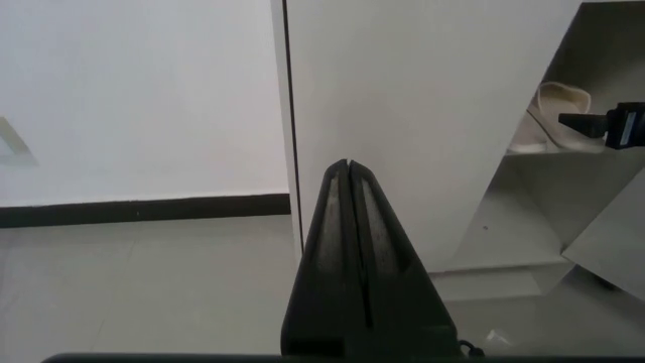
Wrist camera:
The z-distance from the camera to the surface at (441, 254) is 0.49 m.
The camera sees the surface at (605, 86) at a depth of 0.48 m.
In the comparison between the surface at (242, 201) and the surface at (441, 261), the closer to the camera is the surface at (441, 261).
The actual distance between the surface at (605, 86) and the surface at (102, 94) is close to 0.80 m.
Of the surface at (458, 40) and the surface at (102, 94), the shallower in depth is the surface at (458, 40).
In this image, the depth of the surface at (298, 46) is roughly 0.26 m.
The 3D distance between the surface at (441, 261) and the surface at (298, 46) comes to 0.39 m.
